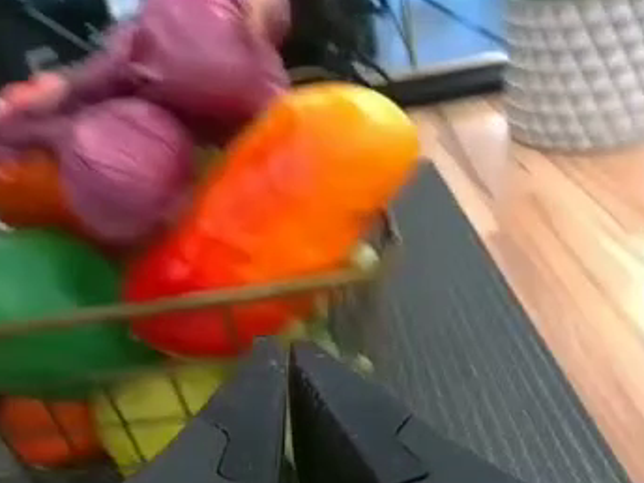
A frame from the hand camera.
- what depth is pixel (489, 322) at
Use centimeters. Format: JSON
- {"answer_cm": 36.0}
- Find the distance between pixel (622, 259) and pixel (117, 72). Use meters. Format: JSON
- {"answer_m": 0.323}
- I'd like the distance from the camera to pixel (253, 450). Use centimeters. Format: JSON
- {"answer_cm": 6.4}
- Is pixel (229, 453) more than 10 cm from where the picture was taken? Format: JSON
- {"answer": false}
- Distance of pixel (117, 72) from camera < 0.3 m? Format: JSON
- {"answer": true}
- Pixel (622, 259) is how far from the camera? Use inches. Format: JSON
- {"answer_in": 15.7}
